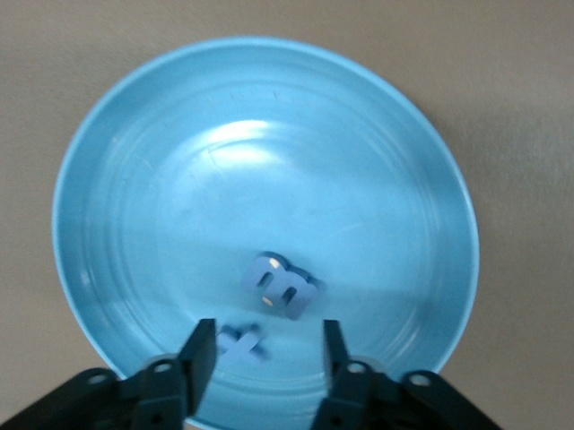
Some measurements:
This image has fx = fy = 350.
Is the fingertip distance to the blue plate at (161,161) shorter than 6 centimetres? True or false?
False
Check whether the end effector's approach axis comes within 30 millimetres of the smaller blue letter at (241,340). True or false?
True
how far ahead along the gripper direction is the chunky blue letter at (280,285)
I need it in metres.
Estimated 0.015 metres.
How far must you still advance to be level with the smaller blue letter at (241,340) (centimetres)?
Around 2.9 centimetres forward.
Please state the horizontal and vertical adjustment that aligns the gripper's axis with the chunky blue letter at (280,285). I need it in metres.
It's 0.005 metres right and 0.027 metres up.
